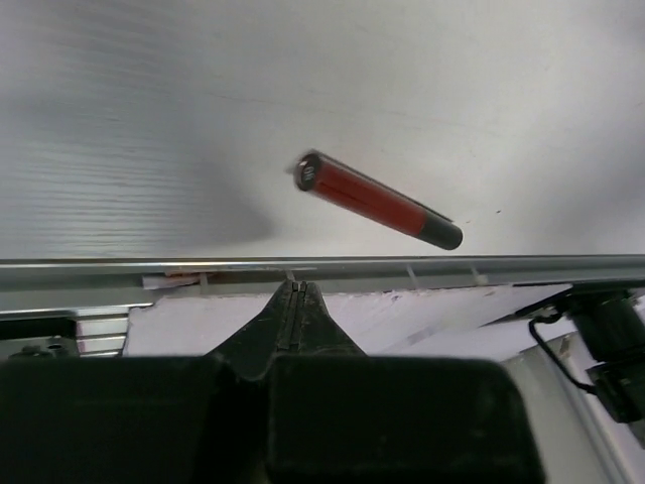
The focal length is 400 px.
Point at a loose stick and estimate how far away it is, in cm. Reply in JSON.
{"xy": [378, 199], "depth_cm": 14.8}
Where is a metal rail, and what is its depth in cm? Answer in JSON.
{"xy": [524, 265], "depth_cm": 30.7}
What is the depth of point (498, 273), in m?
0.311
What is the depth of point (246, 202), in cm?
14.5
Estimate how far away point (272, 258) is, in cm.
19.0
